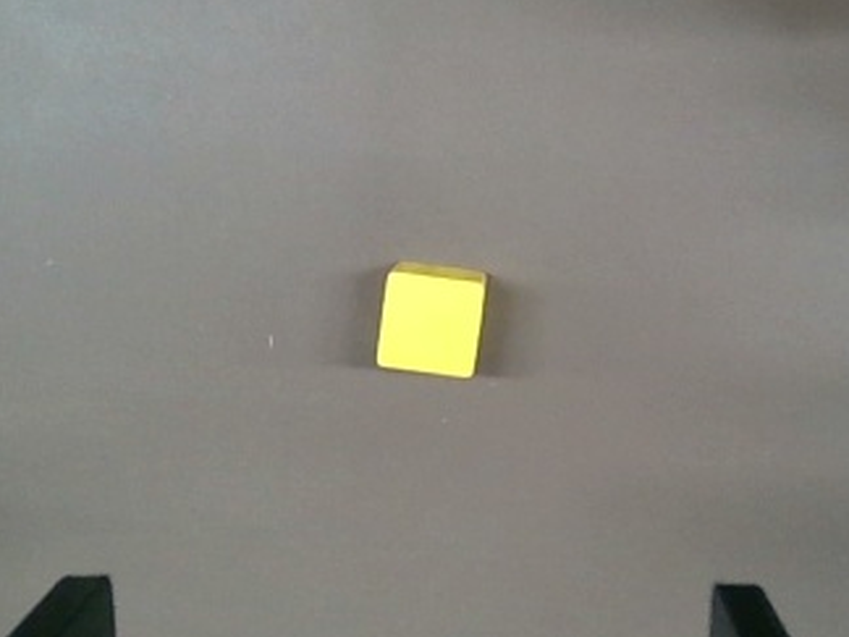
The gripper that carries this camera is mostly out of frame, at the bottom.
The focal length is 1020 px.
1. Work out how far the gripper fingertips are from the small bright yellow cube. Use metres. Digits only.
0.352
